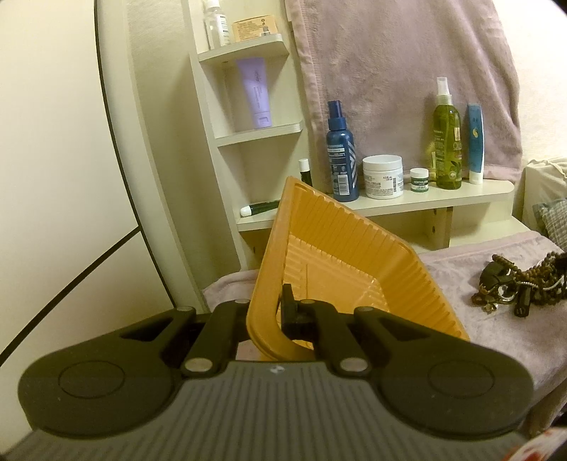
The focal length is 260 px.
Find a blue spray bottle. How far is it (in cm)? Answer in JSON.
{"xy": [342, 156], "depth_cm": 36.9}
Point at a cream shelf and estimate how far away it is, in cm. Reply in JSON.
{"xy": [407, 202], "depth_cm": 35.7}
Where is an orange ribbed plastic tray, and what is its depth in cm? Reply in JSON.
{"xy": [340, 262], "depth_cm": 35.7}
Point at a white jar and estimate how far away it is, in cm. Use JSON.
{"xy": [383, 175], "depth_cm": 36.3}
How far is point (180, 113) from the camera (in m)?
0.436
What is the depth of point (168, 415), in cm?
3.9
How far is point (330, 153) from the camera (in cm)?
38.0
